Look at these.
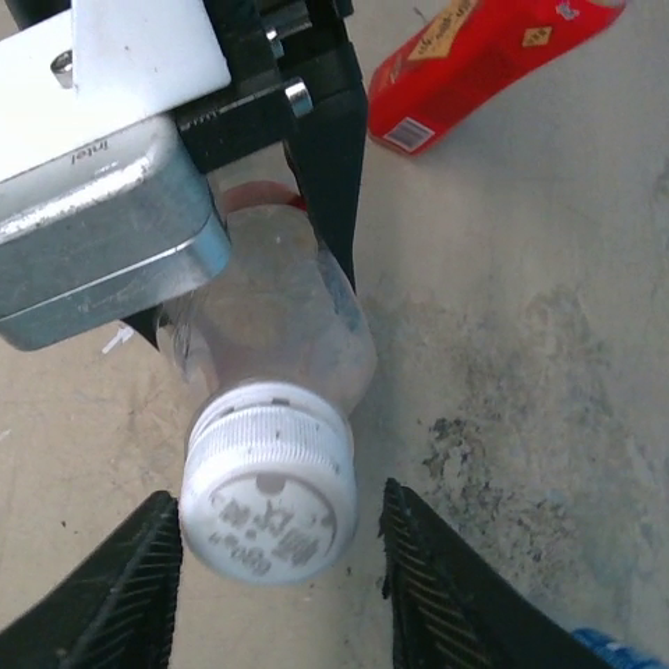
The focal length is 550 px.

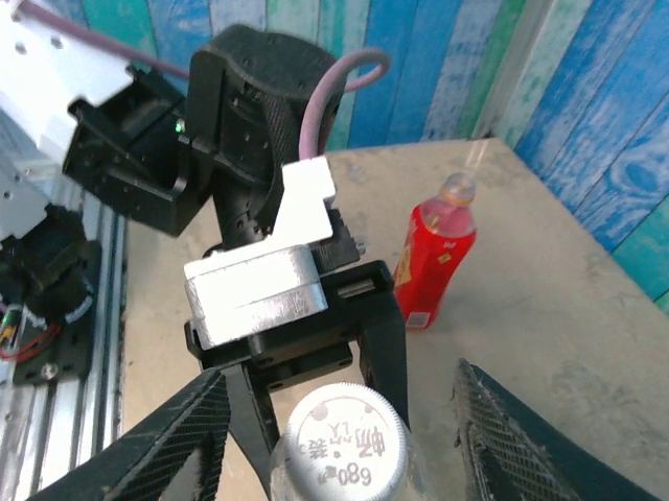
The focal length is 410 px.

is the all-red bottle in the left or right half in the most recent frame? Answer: right
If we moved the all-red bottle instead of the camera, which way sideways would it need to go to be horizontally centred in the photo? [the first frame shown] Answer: left
